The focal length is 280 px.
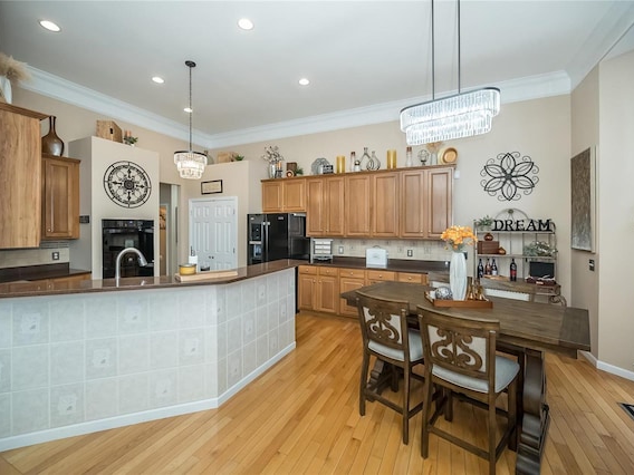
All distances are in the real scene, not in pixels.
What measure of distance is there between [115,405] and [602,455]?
3.28m

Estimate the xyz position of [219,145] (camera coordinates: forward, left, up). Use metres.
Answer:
(6.03, 2.09, 1.96)

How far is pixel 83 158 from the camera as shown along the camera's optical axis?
12.4ft

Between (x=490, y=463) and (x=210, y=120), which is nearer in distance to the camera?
(x=490, y=463)

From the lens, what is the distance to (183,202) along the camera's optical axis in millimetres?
5677

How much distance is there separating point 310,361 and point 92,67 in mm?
4305

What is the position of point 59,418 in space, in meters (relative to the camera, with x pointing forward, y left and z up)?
(1.92, 1.74, -1.23)

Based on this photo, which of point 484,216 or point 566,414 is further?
point 484,216

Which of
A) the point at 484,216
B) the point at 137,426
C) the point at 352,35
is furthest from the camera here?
the point at 484,216

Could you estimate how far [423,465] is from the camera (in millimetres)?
1718

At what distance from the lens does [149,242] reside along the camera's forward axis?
4.22 metres

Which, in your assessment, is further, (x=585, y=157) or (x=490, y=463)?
(x=585, y=157)

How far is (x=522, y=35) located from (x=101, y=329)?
452 cm

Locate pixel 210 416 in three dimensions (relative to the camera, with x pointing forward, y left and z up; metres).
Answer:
(2.17, 0.82, -1.38)

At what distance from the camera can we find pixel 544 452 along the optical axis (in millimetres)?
1849

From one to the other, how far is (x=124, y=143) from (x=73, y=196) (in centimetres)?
105

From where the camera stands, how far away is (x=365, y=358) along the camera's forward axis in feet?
7.18

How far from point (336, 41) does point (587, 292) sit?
3823 millimetres

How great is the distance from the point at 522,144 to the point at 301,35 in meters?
3.14

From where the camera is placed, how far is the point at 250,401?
2.36 m

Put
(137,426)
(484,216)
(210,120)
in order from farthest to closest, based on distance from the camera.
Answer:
(210,120)
(484,216)
(137,426)

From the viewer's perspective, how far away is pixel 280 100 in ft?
14.2

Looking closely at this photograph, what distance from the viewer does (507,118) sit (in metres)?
3.84
